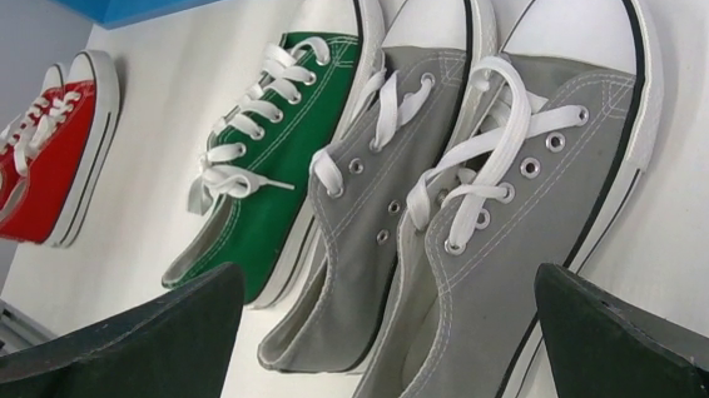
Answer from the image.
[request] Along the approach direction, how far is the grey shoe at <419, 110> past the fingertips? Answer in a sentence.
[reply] Depth-wise, along the approach, the grey shoe at <419, 110> lies in front of the fingers by 13.1 centimetres.
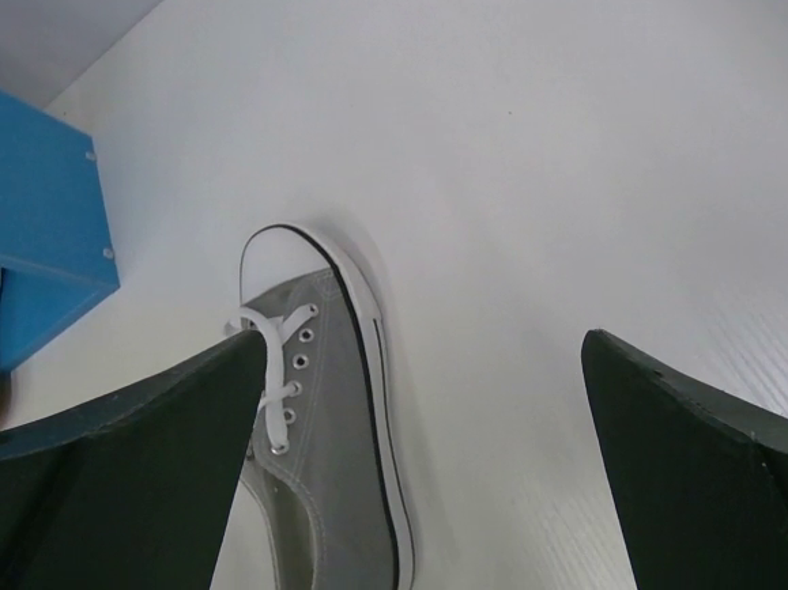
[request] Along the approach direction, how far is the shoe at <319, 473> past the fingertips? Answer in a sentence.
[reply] Depth-wise, along the approach, the shoe at <319, 473> lies in front of the fingers by 1.6 centimetres.
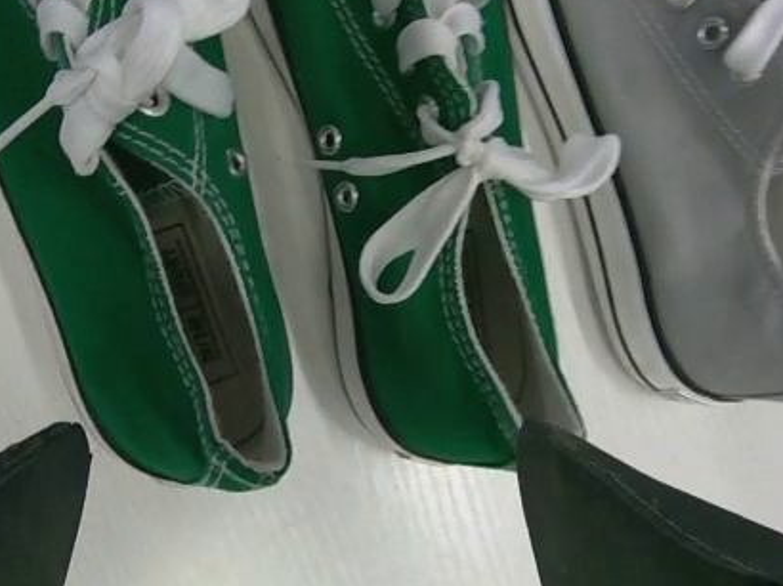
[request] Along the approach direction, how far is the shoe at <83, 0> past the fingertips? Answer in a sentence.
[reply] Depth-wise, along the approach, the shoe at <83, 0> lies in front of the fingers by 9.0 centimetres.
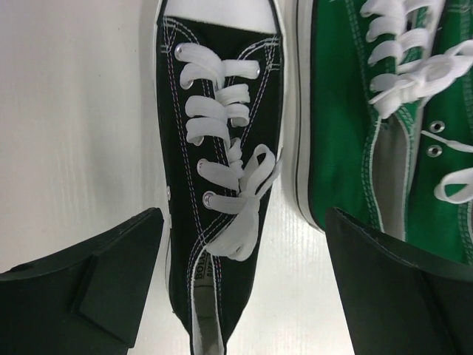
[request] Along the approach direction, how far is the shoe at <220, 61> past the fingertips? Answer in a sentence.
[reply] Depth-wise, along the approach, the shoe at <220, 61> lies in front of the fingers by 6.5 centimetres.
